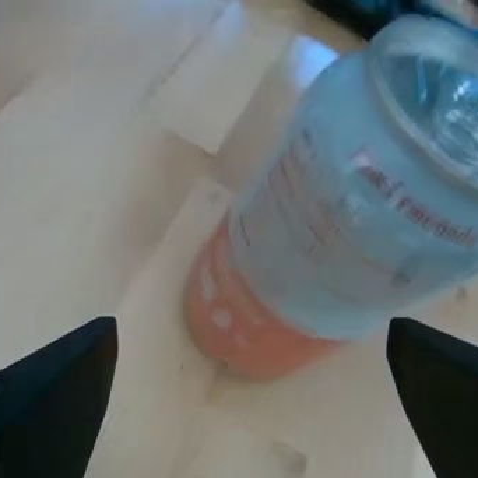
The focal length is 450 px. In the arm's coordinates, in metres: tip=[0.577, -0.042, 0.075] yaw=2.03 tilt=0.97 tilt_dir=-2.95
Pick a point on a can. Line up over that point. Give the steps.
Can: at (372, 210)
Spot straight below the gripper: (167, 407)
Gap right in the picture ≈ 0.013 m
Gap up in the picture ≈ 0.016 m
Picture right, in the arm's axes = (cos(yaw), sin(yaw)) = (cos(2.03), sin(2.03)) = (-0.443, 0.896)
Picture up, in the arm's axes = (-sin(yaw), cos(yaw)) = (-0.896, -0.443)
Move = gap right × picture right + gap up × picture up = 0.013 × (-0.443, 0.896) + 0.016 × (-0.896, -0.443) = (-0.020, 0.005) m
New position = tip + move = (0.577, -0.042) + (-0.020, 0.005) = (0.557, -0.037) m
Length of the move = √((-0.020)² + 0.005²) = 0.021 m
Lined up to begin with (within 0.02 m)? 0.021 ≥ 0.02, so no
